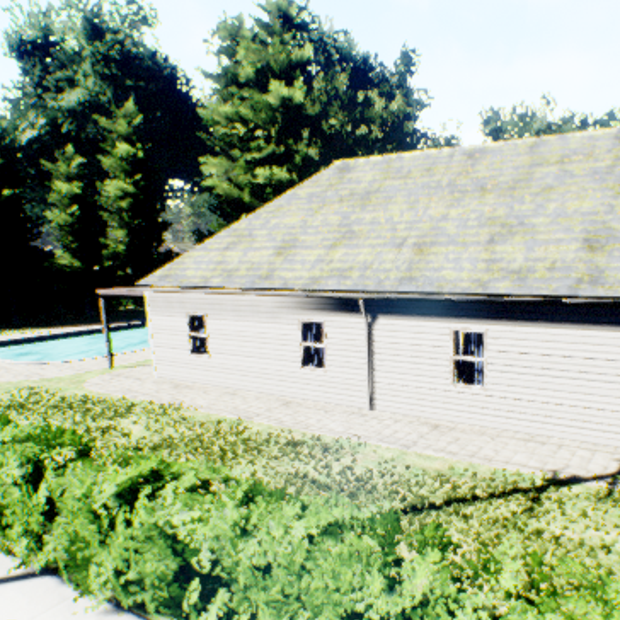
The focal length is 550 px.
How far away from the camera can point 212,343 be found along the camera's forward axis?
63.4 feet

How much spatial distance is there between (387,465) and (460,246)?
255 inches

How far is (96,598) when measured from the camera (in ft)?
23.7

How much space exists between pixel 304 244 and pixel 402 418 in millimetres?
6702

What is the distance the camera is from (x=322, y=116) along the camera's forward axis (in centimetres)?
7393

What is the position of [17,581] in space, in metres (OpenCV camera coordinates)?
(-3.99, 3.79, 7.83)

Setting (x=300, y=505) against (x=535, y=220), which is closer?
(x=300, y=505)

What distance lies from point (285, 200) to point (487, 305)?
10288mm

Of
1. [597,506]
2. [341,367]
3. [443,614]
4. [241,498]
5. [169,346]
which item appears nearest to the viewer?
[443,614]

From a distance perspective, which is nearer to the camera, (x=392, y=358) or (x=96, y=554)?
(x=96, y=554)

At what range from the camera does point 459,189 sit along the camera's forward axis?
1654 cm

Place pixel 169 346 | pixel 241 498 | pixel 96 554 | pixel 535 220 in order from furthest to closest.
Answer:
1. pixel 169 346
2. pixel 535 220
3. pixel 96 554
4. pixel 241 498

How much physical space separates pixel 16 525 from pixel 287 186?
41.1 metres

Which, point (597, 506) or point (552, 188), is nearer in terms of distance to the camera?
point (597, 506)

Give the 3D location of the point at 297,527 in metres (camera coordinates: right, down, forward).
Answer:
(-0.12, 2.22, 5.44)

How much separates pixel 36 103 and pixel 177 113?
12890 mm

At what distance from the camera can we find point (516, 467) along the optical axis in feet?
34.9

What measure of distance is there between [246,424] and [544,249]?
894cm

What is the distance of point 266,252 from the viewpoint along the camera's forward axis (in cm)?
1871

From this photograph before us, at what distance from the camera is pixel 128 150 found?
1862 inches

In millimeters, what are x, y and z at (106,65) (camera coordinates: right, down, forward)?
(-17063, -20753, 52778)

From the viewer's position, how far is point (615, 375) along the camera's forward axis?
11256 mm

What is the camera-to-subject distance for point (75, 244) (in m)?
44.6
